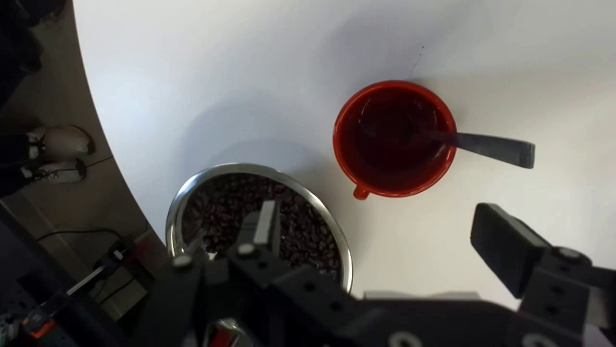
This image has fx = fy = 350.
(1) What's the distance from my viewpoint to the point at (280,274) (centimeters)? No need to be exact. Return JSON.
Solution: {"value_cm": 10}
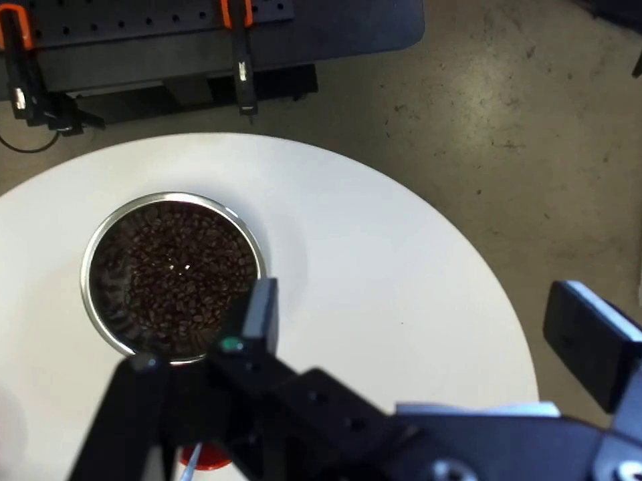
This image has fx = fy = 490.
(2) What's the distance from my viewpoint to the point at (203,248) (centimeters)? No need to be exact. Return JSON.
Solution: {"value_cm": 59}
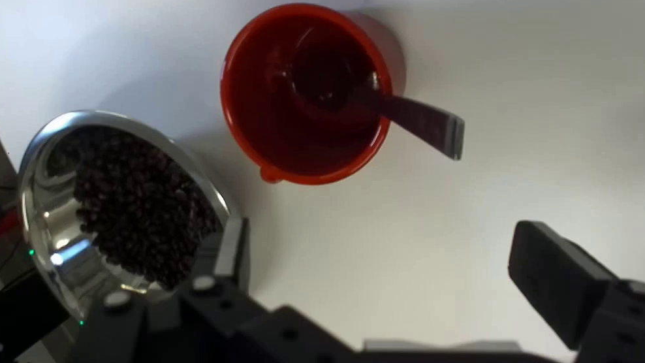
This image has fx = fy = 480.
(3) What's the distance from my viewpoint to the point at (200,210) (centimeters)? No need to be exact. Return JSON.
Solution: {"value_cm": 36}
